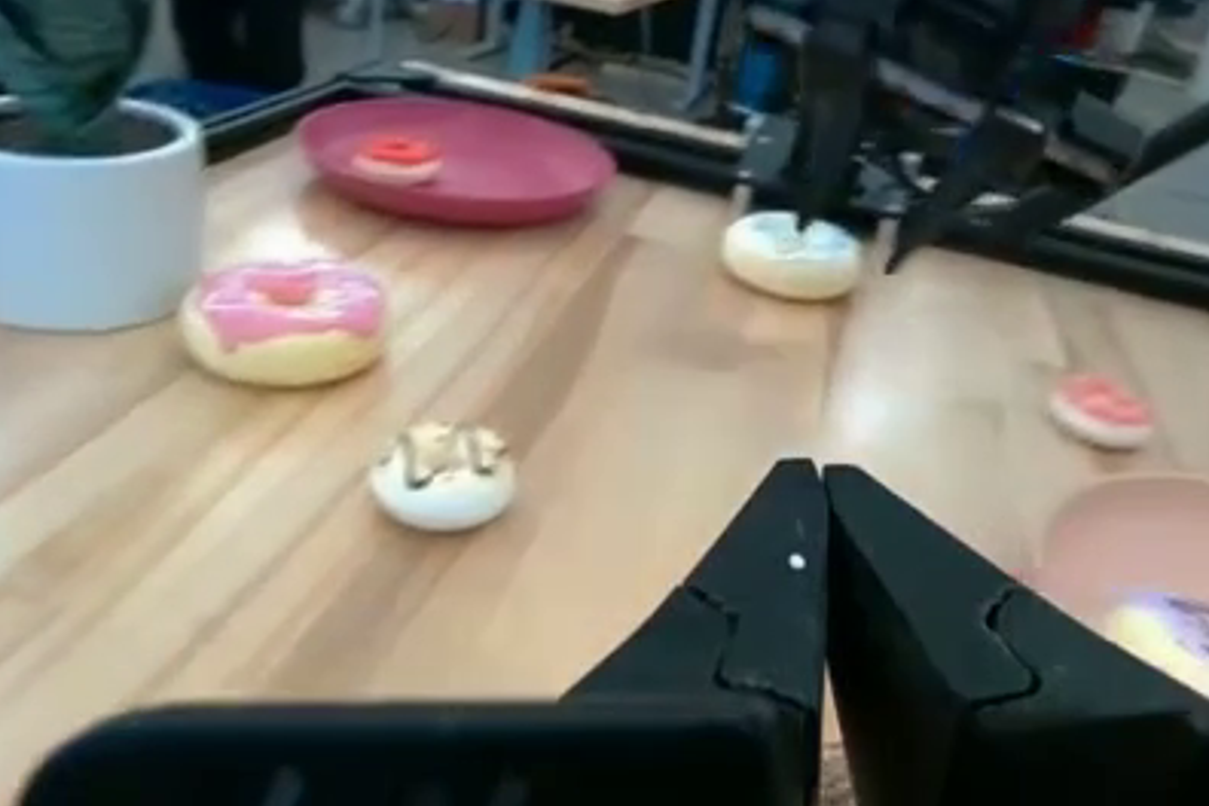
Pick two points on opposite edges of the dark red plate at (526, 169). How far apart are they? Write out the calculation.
Real span ~ 18.3 cm
Edge pixels: (305, 144), (605, 181)
Span in pixels = sqrt((605 - 305)**2 + (181 - 144)**2) = 302 px
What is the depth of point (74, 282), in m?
0.402
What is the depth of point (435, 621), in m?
0.307
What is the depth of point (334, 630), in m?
0.296
